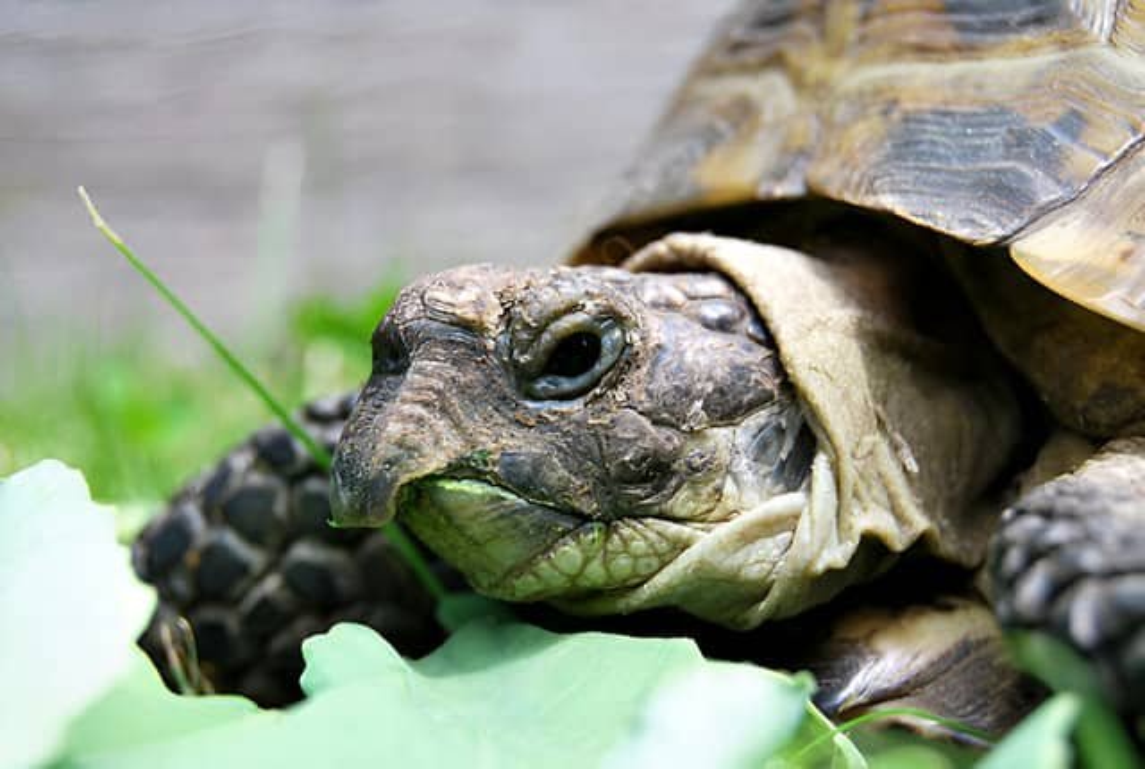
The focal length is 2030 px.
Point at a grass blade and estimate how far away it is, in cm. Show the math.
Location: (256, 387)
Edges: (77, 190), (442, 594)
Span in pixels = √((442 - 77)² + (594 - 190)²) = 544 px
True span ≈ 4.0 cm
Depth = focal length × true span / span in pixels = 2030 × 4.0 / 544 = 14.9 cm
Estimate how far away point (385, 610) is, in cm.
16.7
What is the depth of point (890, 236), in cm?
15.7
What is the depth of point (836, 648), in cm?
14.1
